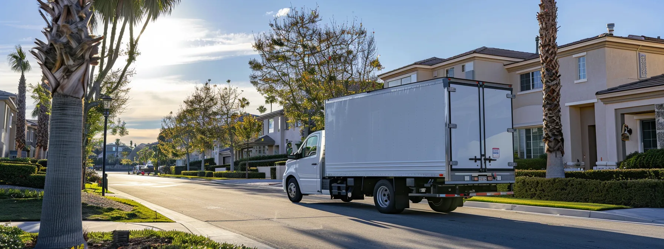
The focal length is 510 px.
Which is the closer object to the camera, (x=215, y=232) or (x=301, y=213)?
(x=215, y=232)

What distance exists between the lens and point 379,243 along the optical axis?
8844mm

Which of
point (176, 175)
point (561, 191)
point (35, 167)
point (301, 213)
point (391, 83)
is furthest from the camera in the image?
point (176, 175)

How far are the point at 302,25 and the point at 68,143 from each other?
24075 millimetres

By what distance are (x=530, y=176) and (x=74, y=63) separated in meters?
16.8

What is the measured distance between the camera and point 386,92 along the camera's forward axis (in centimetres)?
1383

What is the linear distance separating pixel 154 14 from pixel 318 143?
256 inches

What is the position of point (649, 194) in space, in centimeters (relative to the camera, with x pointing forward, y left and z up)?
(1431, -893, -197)

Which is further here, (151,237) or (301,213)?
(301,213)

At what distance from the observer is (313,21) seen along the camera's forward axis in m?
29.9

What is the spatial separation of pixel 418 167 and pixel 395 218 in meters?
1.38

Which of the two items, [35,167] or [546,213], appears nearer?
[546,213]

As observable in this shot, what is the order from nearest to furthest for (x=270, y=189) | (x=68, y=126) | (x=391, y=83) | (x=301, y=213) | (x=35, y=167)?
(x=68, y=126), (x=301, y=213), (x=35, y=167), (x=270, y=189), (x=391, y=83)

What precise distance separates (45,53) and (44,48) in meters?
0.07

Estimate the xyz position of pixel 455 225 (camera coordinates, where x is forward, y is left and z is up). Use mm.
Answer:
(11219, -2722, -2215)

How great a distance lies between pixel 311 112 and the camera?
33.2 metres

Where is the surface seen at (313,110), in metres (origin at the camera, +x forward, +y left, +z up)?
(33.00, 1.23, 0.89)

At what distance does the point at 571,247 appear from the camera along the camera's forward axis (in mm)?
8327

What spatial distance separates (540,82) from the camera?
97.0 feet

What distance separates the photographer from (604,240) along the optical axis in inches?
356

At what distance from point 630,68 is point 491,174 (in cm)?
1808

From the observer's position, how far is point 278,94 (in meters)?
33.3

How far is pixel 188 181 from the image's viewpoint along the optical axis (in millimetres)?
40350
